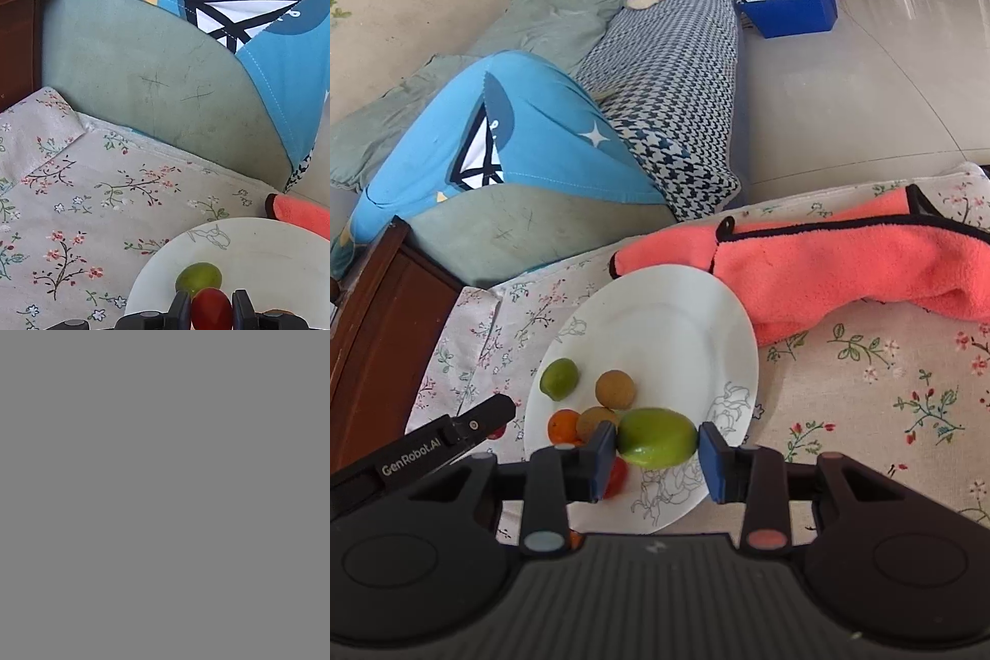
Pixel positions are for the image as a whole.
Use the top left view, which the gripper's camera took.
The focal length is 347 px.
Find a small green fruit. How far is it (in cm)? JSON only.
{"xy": [199, 277], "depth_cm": 22.9}
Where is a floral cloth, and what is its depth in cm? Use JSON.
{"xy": [20, 221], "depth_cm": 25.6}
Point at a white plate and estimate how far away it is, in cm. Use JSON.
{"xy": [288, 253], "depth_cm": 28.5}
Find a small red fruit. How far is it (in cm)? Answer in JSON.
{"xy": [211, 313], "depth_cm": 13.9}
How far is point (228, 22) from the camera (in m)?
0.272
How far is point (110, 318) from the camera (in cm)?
22.1
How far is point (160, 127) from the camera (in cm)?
36.8
